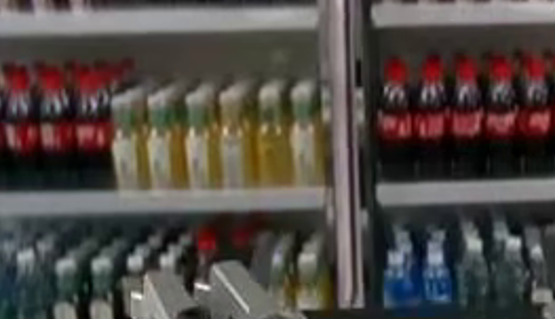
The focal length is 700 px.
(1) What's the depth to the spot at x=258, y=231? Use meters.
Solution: 1.59
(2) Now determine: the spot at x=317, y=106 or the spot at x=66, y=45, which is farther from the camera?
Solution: spot at x=66, y=45
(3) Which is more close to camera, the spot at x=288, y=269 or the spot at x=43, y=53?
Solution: spot at x=288, y=269
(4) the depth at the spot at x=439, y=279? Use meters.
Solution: 1.41
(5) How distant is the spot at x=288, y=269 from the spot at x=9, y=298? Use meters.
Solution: 0.58
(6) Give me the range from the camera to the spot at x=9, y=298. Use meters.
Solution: 1.61
